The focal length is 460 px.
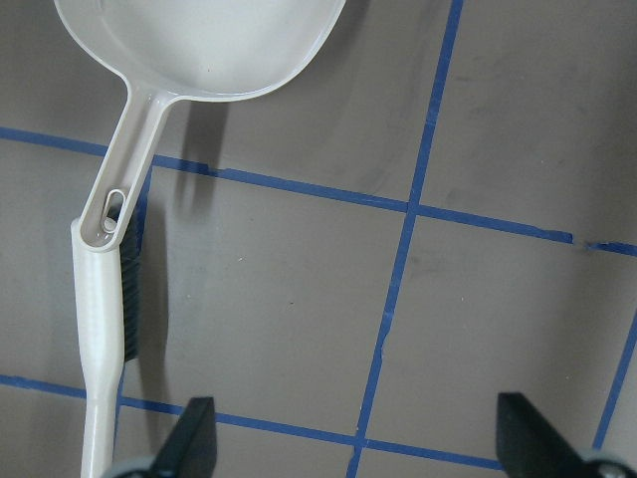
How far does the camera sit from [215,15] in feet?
1.285

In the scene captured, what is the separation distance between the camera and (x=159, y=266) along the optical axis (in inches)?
16.85

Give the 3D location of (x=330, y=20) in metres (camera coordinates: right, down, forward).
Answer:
(0.005, -0.181, 0.386)

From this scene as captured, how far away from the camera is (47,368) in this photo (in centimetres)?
44.5

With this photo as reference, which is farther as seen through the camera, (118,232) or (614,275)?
(614,275)

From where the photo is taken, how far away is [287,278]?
0.430 metres

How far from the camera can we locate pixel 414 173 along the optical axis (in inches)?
16.31

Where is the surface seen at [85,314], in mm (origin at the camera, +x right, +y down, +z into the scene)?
(-196, 64, 377)

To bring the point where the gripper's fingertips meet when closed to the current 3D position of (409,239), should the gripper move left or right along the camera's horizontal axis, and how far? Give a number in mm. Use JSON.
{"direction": "right", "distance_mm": 68}

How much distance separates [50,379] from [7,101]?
26.3 cm

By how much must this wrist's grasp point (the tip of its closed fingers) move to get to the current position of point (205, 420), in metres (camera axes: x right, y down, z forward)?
(-0.045, -0.007, -0.028)

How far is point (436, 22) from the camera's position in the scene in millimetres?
394

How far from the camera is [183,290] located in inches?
16.99

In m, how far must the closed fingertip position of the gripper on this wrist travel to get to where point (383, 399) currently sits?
0.310

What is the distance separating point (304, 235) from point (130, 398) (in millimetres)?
235

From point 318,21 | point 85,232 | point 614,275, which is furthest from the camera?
point 614,275

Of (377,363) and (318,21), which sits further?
(377,363)

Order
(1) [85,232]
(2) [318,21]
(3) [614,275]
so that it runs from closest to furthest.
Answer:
(1) [85,232]
(2) [318,21]
(3) [614,275]

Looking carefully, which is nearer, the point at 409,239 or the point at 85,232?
the point at 85,232

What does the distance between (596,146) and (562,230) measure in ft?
0.261

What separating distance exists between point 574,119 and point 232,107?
11.93 inches

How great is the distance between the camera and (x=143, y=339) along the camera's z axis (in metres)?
0.439

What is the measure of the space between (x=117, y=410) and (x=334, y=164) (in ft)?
1.049

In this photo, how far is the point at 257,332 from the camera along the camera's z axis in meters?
0.438

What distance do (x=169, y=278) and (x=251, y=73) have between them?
20.1cm

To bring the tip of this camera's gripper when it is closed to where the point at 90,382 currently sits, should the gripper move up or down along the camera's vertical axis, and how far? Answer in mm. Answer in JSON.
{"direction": "down", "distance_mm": 63}

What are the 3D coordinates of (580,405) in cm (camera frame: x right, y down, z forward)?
(25.2, 16.7, 45.1)
